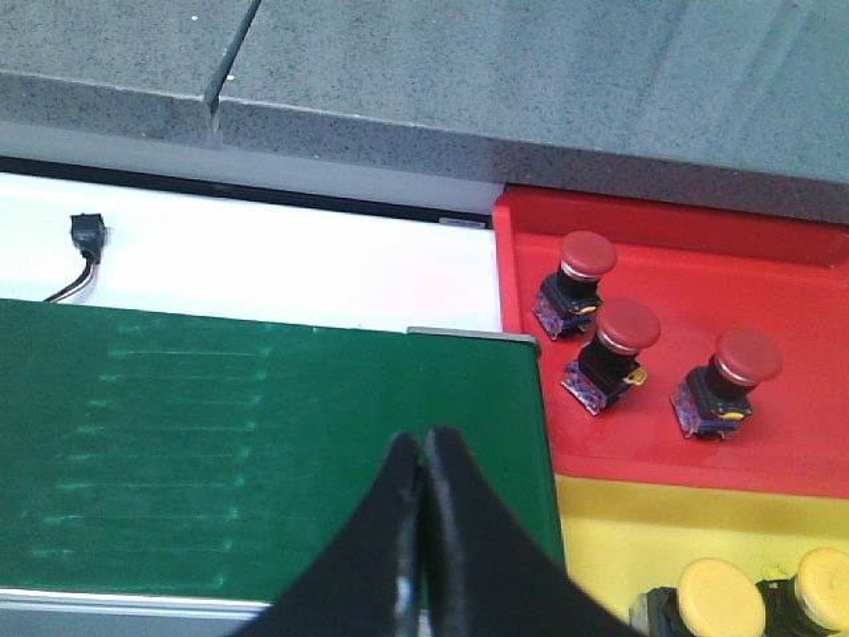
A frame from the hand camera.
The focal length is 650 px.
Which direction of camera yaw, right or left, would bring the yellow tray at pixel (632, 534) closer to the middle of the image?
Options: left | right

right

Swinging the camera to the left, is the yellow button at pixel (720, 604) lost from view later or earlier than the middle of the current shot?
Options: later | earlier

earlier

